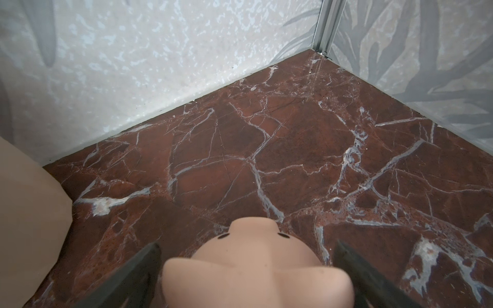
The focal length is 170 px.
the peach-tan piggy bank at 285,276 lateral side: Right.
